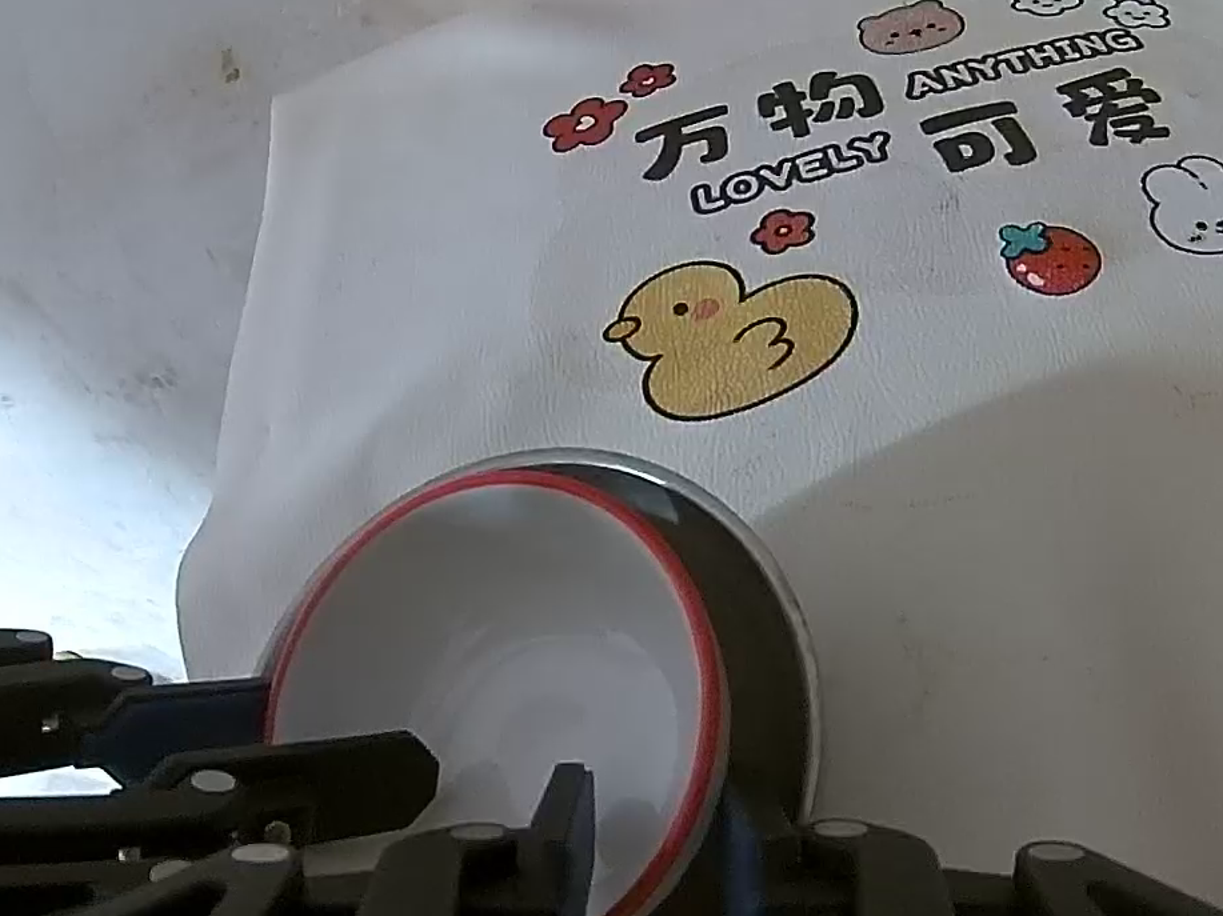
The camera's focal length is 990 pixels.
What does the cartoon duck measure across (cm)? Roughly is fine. roughly 6 cm
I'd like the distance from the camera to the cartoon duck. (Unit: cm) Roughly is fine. It's roughly 27 cm from the lens.
